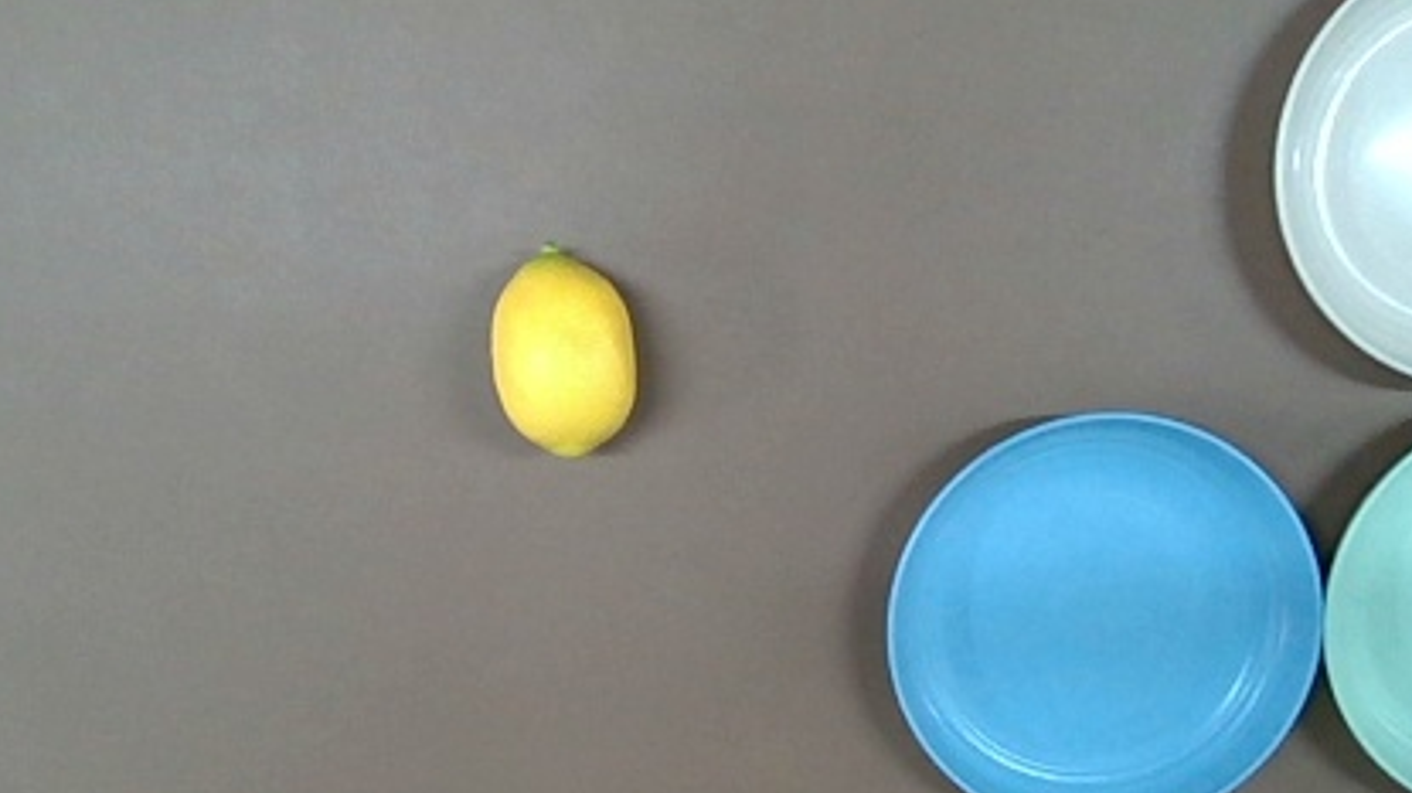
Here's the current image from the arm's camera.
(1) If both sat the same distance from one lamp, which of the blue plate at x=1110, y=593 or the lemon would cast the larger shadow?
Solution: The blue plate.
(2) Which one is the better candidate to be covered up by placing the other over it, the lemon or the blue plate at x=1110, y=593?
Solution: The lemon.
